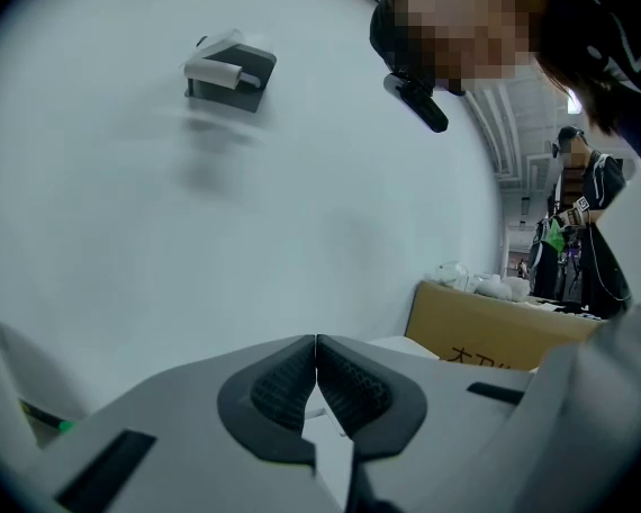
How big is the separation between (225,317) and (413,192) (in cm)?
74.6

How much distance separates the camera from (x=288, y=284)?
0.407 meters

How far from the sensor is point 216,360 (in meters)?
0.068

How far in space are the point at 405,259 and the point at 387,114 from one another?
0.560m

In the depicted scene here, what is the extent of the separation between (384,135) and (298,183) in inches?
15.24

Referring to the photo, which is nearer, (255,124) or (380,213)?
(255,124)

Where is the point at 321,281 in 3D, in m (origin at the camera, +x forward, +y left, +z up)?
(0.451, -0.002, -0.068)

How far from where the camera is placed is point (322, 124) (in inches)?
15.42

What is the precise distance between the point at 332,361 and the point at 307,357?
1.7 centimetres

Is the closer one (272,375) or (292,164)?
(272,375)

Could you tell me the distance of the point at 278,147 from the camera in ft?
1.151

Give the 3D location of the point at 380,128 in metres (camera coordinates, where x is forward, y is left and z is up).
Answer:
(0.490, -0.211, 0.442)

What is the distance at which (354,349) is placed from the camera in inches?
3.39

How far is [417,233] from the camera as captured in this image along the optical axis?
64.1 centimetres

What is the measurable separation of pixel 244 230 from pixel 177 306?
0.732 feet

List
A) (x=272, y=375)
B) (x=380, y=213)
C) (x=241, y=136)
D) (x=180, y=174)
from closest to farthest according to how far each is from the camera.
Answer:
(x=272, y=375) → (x=180, y=174) → (x=241, y=136) → (x=380, y=213)

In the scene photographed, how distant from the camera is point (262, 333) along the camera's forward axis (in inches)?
15.29

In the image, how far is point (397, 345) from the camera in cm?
42.0

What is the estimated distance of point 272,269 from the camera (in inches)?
15.10

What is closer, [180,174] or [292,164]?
[180,174]

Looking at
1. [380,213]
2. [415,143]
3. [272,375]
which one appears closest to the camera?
[272,375]

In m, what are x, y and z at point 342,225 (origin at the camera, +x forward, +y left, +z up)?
(0.460, -0.060, 0.085)

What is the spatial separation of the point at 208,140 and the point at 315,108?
11.47 inches
